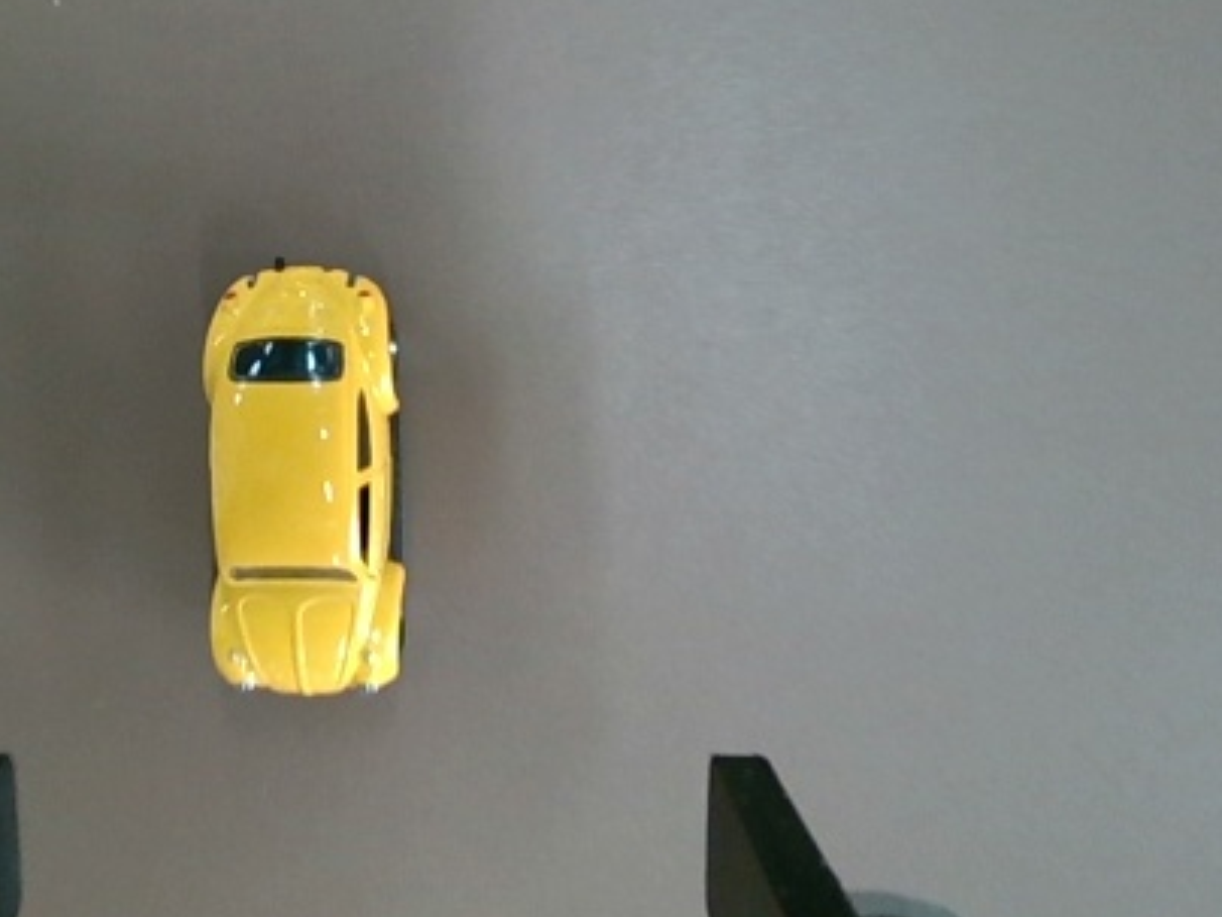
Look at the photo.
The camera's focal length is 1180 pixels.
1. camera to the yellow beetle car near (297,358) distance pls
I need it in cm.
Around 26.4 centimeters.
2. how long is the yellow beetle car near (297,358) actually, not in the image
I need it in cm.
Around 10.2 centimeters.
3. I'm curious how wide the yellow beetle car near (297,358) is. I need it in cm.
Around 4.4 centimeters.
